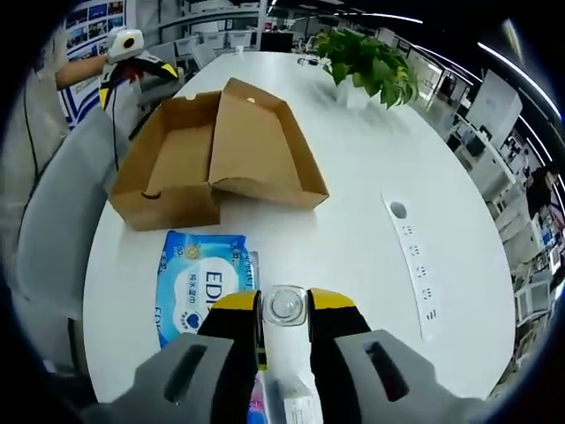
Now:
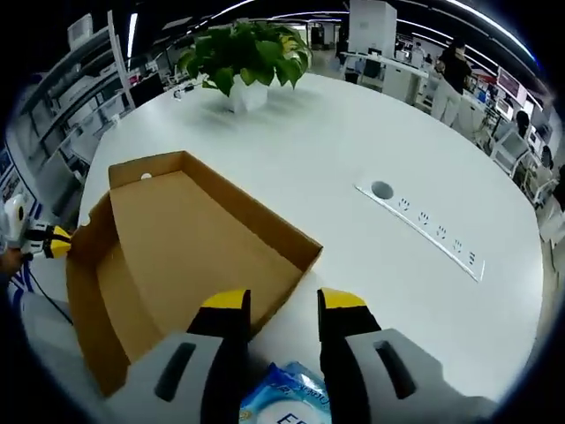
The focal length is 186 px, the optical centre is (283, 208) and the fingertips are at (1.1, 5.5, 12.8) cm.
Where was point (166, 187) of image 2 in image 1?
[261, 116]
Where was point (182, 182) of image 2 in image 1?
[272, 119]
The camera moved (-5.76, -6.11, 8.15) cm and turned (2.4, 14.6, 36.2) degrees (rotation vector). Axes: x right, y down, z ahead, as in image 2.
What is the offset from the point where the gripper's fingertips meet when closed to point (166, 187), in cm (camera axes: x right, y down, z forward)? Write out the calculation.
Same point in image 1: (261, 116)
Lens distortion: too large to triangulate
Estimated depth ≈ 24.6 cm
Right of the camera ≈ -18.1 cm
Down from the camera ≈ -3.3 cm
From the fingertips = (right, down, depth) - fingertips = (-18.1, -3.3, 24.6) - (1.1, 5.5, 12.8) = (-19.2, -8.8, 11.8) cm
Between the fingers? no
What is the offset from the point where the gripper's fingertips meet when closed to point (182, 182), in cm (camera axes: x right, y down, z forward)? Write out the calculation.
Same point in image 1: (272, 119)
Lens distortion: too large to triangulate
Estimated depth ≈ 27.0 cm
Right of the camera ≈ -16.5 cm
Down from the camera ≈ -4.3 cm
From the fingertips = (right, down, depth) - fingertips = (-16.5, -4.3, 27.0) - (1.1, 5.5, 12.8) = (-17.6, -9.8, 14.2) cm
Between the fingers? no
